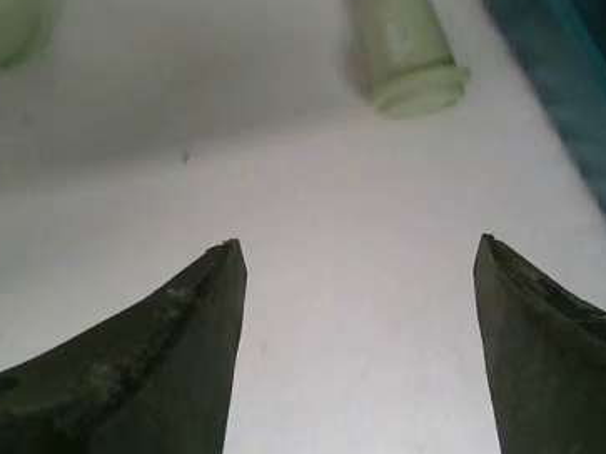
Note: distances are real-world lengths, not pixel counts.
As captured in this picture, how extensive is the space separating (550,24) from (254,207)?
116mm

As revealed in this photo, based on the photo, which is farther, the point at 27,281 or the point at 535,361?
the point at 27,281

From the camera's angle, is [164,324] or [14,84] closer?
[164,324]

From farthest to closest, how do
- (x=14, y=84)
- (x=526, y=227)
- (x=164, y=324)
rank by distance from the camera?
1. (x=526, y=227)
2. (x=14, y=84)
3. (x=164, y=324)

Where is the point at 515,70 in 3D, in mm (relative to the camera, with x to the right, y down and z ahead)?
(81, -59, 241)

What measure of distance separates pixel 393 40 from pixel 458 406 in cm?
13.5

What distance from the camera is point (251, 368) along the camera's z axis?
0.237 metres

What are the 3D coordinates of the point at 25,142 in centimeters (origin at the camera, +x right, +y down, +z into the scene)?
(-9.5, -2.9, 22.5)

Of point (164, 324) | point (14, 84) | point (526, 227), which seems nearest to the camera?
point (164, 324)

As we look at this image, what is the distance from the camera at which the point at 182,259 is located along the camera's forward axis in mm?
233

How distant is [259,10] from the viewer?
23.0cm

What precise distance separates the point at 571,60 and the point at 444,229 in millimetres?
76

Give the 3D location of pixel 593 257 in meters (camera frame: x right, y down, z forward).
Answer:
(0.111, 0.012, 0.248)

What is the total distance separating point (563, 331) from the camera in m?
0.091

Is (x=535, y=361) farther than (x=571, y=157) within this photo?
No

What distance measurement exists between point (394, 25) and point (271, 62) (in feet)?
0.155

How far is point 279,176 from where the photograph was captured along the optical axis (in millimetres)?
235

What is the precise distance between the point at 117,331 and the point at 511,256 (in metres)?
0.074

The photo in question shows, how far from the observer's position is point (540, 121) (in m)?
0.243

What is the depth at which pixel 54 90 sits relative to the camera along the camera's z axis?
225mm

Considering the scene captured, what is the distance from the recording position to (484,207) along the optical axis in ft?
0.796

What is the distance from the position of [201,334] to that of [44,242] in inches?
5.55

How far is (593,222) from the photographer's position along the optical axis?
24.8cm
